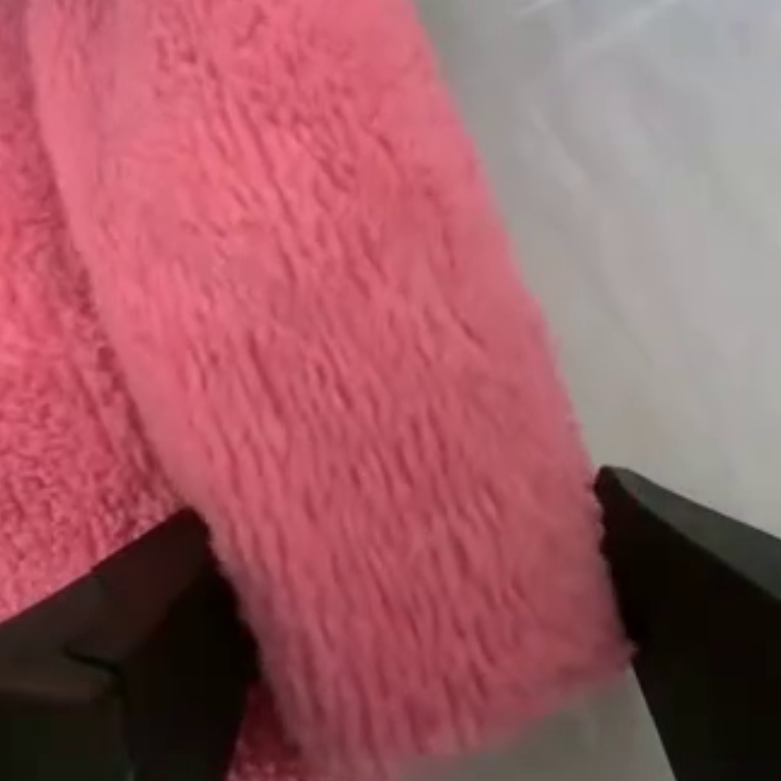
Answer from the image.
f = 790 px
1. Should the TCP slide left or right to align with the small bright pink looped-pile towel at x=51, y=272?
left
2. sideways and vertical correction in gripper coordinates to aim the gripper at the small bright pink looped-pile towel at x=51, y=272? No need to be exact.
left 6 centimetres, up 3 centimetres
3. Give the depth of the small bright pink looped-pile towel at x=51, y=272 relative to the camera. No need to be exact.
11 centimetres
